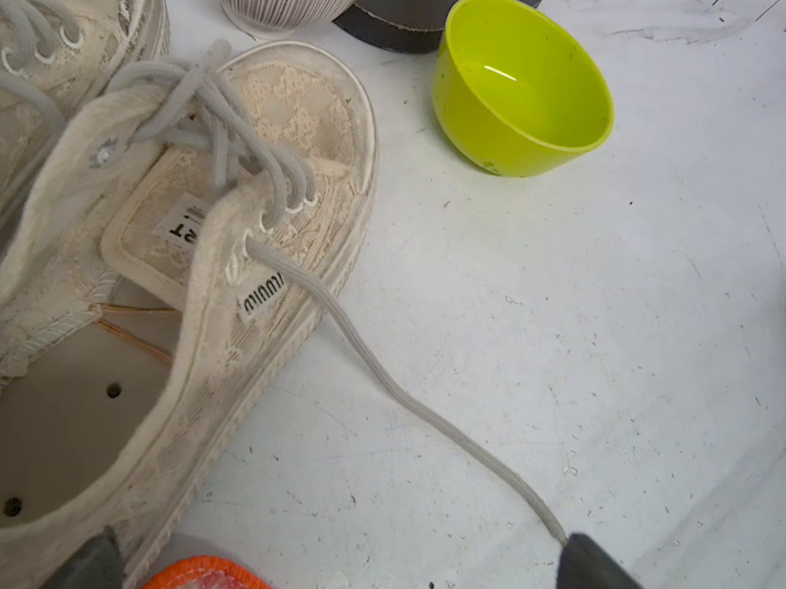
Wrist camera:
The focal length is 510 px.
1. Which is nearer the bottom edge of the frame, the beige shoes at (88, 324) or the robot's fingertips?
the robot's fingertips
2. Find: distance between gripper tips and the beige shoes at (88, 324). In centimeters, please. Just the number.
11.3
